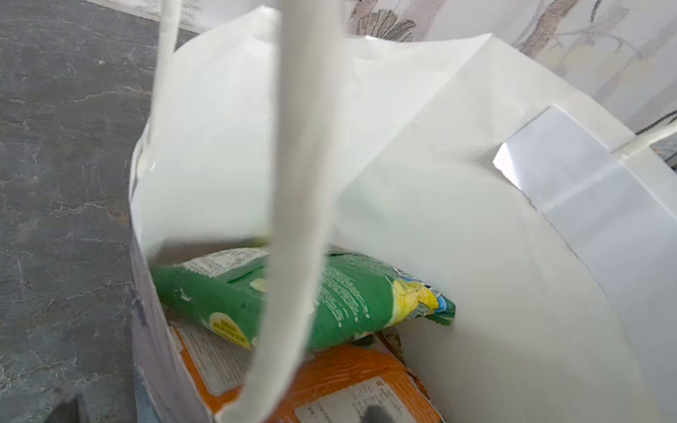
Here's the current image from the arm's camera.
pixel (548, 189) or pixel (82, 42) nearer camera: Pixel (548, 189).
camera-nearest of pixel (555, 15) and pixel (463, 325): Pixel (463, 325).
pixel (419, 347) z-depth: 0.304 m.
measured depth of pixel (504, 176): 0.248 m.
